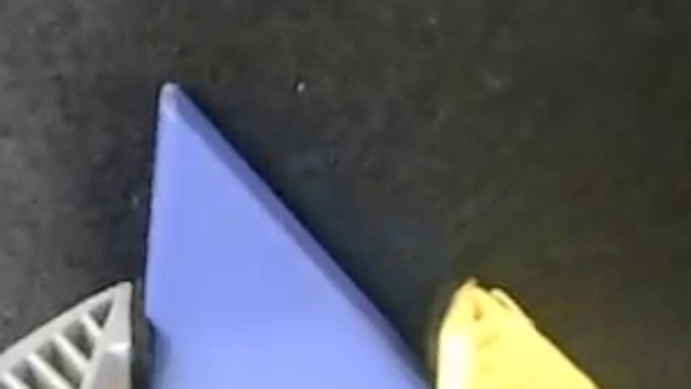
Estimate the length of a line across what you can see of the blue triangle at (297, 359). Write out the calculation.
Actual size ~ 2.8 cm
Opposite edges: (157, 348), (412, 369)
Size in pixels = sqrt((412 - 157)**2 + (369 - 348)**2) = 256 px
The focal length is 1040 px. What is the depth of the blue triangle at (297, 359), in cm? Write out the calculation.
Distance = focal length * actual size / size in pixels = 1040 * 2.8 / 256 = 11.4 cm
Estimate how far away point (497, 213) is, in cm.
10.6
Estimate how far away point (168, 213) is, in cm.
10.5
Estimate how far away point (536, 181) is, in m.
0.105
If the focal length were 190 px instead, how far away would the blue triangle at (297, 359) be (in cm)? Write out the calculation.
Distance = focal length * actual size / size in pixels = 190 * 2.8 / 256 = 2.1 cm
